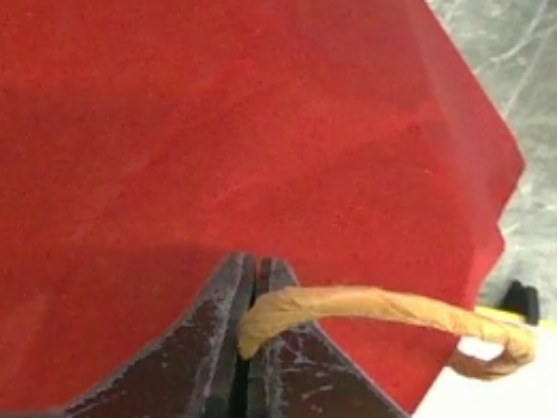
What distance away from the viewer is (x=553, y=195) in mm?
674

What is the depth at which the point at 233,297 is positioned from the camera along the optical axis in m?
0.121

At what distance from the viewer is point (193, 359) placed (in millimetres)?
98

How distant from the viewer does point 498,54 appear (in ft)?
1.916

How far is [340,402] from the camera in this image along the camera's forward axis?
3.34 inches

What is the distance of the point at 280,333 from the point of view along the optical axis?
0.106 metres

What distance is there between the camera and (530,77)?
0.611m

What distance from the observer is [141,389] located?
0.090 meters
